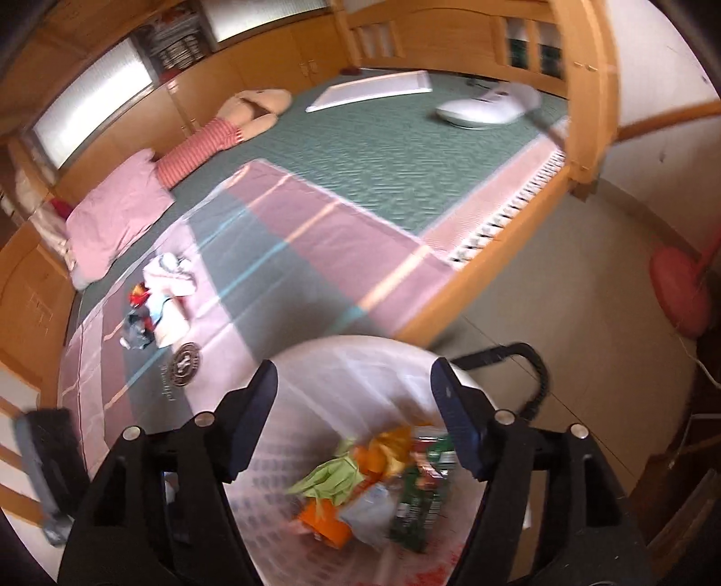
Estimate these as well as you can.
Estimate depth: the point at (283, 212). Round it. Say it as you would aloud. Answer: fifty-five centimetres
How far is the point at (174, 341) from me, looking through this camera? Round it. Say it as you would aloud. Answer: forty-two centimetres
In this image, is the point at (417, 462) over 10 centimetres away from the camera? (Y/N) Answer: Y
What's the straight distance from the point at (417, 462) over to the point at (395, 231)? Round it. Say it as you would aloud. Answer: thirty-three centimetres
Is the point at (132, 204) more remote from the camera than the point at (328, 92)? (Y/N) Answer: N
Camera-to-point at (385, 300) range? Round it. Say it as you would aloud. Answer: thirty-seven centimetres
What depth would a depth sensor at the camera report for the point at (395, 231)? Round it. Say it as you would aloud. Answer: forty-three centimetres
